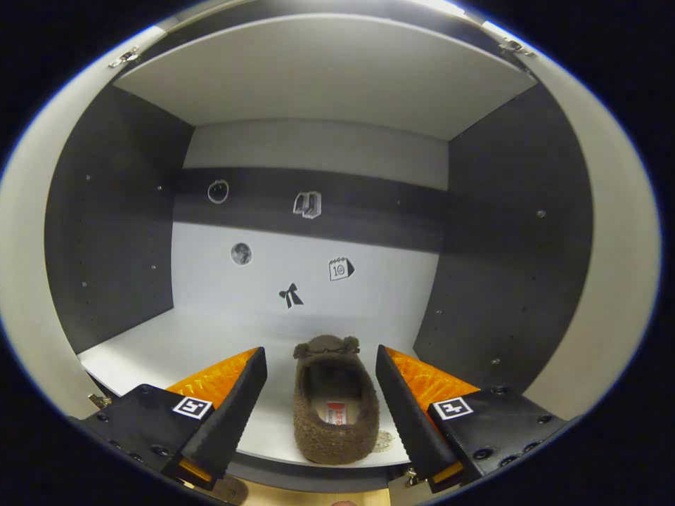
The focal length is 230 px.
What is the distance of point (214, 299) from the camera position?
1.188 feet

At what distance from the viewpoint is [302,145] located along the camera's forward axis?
0.330m

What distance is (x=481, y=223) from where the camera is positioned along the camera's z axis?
23.3cm

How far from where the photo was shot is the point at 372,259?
0.352 m

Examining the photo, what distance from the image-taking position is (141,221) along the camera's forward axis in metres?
0.254

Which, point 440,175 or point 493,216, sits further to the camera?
point 440,175

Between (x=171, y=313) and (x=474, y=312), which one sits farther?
(x=171, y=313)

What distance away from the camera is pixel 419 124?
285mm

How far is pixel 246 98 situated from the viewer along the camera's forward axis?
23.4 centimetres

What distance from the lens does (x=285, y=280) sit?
358mm

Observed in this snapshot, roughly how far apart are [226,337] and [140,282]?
0.189m

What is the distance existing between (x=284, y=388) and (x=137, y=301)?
289 mm

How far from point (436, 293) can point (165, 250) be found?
486 mm

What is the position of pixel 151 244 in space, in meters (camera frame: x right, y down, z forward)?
(-0.316, -0.020, 0.287)

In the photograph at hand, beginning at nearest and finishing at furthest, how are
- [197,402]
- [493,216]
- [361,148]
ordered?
[197,402]
[493,216]
[361,148]

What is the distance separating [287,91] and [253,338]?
44.5cm

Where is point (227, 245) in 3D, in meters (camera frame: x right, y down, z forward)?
(-0.187, -0.015, 0.351)

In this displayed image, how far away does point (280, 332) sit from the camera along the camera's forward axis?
1.208 ft

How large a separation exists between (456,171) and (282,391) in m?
0.434

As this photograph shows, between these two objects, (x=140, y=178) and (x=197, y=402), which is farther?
(x=140, y=178)

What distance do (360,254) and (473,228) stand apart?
6.98 inches

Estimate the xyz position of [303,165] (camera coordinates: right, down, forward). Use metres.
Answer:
(-0.053, -0.160, 0.334)

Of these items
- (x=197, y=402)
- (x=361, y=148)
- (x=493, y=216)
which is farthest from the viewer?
(x=361, y=148)
